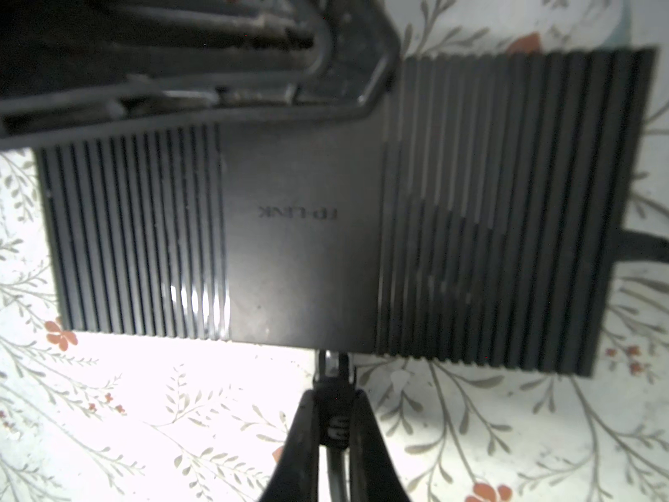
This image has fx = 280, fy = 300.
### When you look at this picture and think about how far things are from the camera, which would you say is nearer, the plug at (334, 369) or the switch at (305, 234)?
Of the two, the plug at (334, 369) and the switch at (305, 234), the one nearest the camera is the switch.

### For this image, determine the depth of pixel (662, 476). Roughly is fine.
The range from the camera to pixel (662, 476) is 0.10 metres.

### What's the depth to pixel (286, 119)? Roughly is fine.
The z-distance from the camera to pixel (286, 119) is 0.06 metres.

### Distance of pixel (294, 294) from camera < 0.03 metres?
no

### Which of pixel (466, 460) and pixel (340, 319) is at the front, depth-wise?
Depth-wise, of pixel (466, 460) and pixel (340, 319), the nearer is pixel (340, 319).

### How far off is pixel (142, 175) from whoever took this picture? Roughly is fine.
The depth of pixel (142, 175) is 0.07 metres.

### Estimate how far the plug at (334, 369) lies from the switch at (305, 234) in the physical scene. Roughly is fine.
The direct distance between the switch at (305, 234) and the plug at (334, 369) works out to 0.04 metres.

